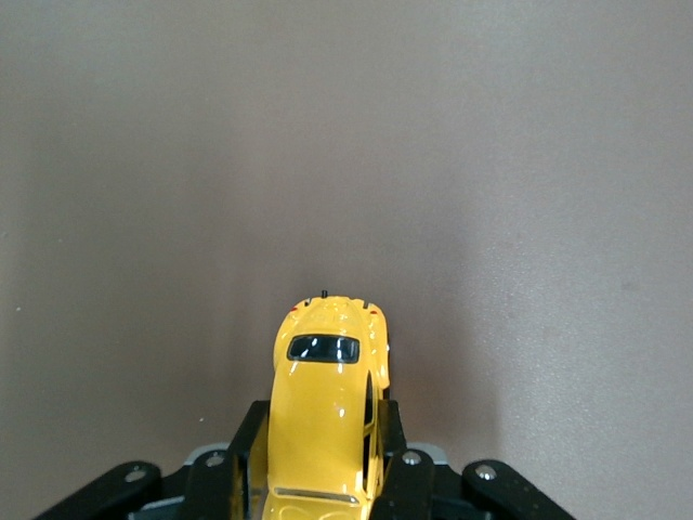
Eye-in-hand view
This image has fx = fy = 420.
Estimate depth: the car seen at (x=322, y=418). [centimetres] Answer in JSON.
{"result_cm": 13.5}
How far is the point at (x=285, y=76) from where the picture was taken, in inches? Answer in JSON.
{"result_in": 8.0}
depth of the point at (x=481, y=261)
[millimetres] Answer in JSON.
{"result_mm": 173}
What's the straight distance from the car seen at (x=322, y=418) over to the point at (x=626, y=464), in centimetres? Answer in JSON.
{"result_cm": 11.4}
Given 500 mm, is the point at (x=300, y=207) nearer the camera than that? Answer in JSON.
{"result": true}
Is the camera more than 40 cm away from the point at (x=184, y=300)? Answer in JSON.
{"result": false}
